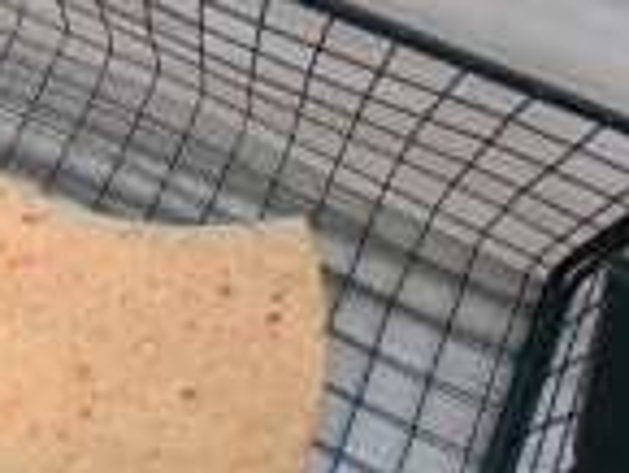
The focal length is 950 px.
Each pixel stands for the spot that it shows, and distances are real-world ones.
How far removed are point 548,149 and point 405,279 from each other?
5.2 cm

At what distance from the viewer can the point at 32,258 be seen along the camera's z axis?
195 millimetres

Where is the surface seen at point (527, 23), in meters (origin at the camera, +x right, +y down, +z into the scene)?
(0.054, -0.057, 0.268)

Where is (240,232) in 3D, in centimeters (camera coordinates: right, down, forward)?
(-1.6, -0.1, 20.4)

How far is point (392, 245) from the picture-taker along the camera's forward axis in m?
0.24

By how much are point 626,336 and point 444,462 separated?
139 millimetres

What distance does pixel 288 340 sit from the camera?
7.79 inches

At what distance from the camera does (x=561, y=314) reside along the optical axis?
238 millimetres

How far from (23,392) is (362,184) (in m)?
0.10

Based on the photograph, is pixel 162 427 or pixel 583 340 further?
pixel 583 340

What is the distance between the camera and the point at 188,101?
0.798 feet

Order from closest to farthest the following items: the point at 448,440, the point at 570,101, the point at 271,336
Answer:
the point at 570,101 → the point at 271,336 → the point at 448,440

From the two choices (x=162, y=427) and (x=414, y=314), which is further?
(x=414, y=314)

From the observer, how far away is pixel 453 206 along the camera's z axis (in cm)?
24.5

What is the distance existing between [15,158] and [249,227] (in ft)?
0.23

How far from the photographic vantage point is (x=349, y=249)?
0.776 ft

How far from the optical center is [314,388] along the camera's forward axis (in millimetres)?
196
